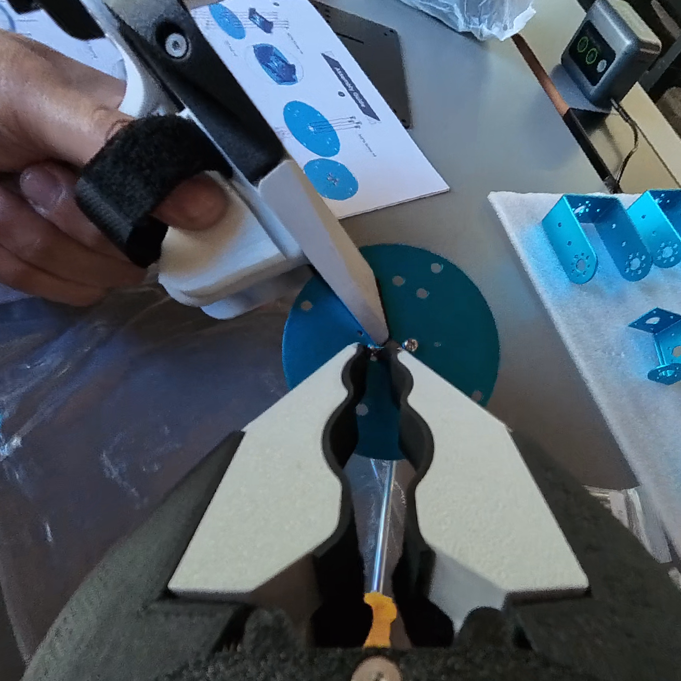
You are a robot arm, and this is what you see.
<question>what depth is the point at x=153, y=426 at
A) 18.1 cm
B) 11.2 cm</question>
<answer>A</answer>
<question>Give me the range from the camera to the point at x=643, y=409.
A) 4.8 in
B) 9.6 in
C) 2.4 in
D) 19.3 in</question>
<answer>B</answer>
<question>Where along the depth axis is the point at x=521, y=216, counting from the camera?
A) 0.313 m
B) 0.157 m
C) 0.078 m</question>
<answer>A</answer>
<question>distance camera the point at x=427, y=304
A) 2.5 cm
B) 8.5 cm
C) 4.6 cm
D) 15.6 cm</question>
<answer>D</answer>
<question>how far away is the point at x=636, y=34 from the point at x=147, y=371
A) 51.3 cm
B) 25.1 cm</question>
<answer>A</answer>
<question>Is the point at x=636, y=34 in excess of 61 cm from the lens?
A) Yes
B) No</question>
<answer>B</answer>
